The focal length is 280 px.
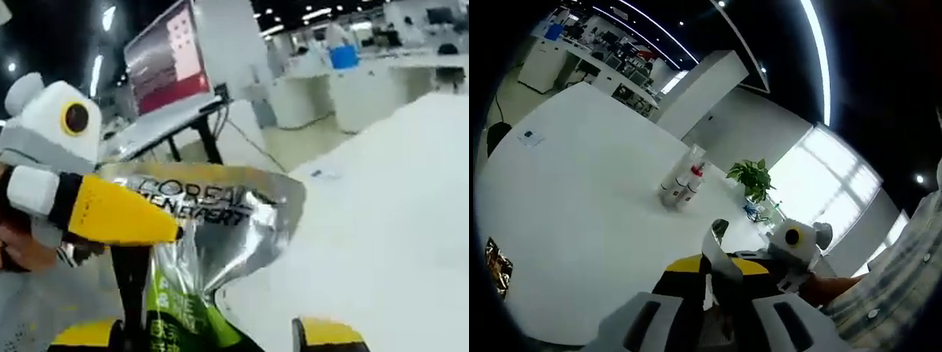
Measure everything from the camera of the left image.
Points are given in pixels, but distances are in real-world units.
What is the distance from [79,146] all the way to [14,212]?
71mm

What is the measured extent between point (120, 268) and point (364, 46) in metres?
6.48

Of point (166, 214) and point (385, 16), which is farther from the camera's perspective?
point (385, 16)

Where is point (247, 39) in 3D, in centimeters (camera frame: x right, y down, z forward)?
(26.0, -238.4, 444.0)

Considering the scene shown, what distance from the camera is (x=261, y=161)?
2.29 m

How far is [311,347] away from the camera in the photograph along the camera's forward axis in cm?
8.1

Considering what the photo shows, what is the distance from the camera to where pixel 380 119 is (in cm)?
255.9

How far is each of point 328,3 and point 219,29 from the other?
2.74 m

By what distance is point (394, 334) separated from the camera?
0.609 ft

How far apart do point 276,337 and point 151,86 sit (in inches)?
25.90

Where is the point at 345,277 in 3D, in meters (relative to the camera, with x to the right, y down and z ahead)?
(0.124, 0.108, 0.274)

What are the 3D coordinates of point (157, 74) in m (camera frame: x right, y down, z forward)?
(-0.188, -0.259, 0.653)

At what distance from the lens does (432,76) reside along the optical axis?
265.1 cm

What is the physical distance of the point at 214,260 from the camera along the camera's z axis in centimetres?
11.6

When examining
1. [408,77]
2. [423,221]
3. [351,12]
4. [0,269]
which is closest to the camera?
[0,269]

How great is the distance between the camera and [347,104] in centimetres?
284.9

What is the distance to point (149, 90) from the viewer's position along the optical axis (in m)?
0.70

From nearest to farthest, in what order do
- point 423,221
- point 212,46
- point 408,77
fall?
point 423,221 < point 408,77 < point 212,46

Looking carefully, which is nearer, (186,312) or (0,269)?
(186,312)

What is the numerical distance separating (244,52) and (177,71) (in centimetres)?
432.1

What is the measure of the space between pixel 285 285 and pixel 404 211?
0.660 ft

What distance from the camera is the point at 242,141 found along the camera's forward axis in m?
2.16

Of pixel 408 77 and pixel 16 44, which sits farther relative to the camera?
pixel 16 44
